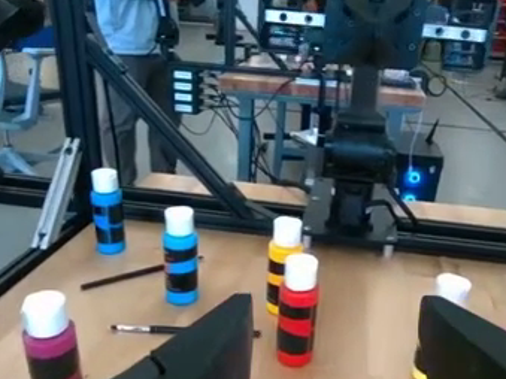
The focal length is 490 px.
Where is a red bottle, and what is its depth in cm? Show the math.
Location: (300, 284)
Opposite edges: (280, 309), (316, 311)
Size in the image = √((316 − 280)² + (311 − 309)²) = 36 px
True size ≈ 3.0 cm
Depth = focal length × true size / size in the image = 490 × 3.0 / 36 = 40.8 cm
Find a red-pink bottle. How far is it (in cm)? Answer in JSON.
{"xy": [51, 349], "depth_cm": 32.7}
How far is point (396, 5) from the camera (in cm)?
34.8
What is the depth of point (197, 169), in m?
0.63
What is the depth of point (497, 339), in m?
0.08
